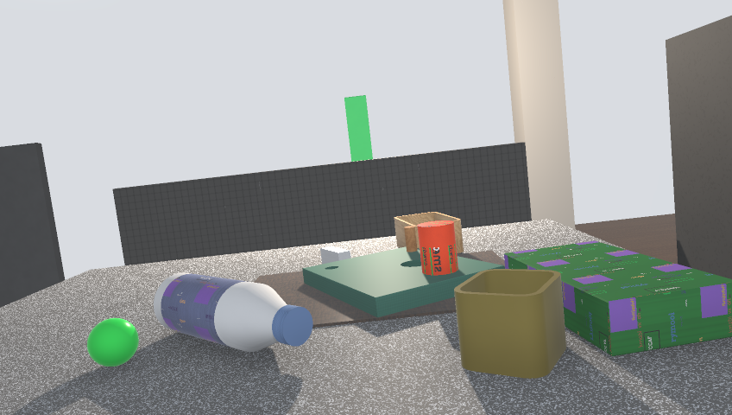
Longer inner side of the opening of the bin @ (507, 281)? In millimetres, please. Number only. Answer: 60
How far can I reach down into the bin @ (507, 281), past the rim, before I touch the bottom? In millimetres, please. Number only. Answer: 50
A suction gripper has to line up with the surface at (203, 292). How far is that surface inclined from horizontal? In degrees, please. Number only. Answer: 40
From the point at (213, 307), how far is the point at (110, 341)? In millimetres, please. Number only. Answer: 85
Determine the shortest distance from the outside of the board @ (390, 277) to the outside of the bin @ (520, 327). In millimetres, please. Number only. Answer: 107
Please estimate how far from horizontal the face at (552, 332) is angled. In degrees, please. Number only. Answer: 90
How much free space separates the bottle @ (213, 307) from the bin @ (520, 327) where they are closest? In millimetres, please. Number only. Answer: 116
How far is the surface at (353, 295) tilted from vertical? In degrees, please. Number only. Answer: 1
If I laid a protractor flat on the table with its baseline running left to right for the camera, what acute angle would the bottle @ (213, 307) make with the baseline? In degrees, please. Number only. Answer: 43
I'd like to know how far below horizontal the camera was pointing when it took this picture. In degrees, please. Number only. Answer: 6
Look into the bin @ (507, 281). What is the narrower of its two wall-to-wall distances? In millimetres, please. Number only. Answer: 53
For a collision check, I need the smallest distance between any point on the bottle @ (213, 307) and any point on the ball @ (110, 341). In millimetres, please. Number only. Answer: 34
